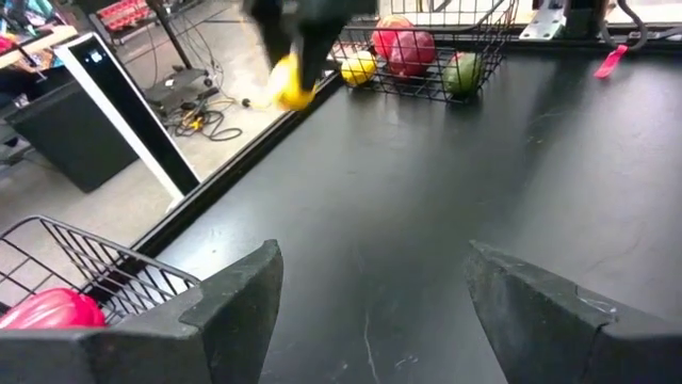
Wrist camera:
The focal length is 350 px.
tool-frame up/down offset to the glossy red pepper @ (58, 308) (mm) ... 160 down
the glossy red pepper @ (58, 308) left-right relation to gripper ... left
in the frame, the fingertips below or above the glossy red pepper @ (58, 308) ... above
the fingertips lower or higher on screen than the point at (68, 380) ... higher
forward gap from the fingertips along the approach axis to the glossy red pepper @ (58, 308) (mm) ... 174
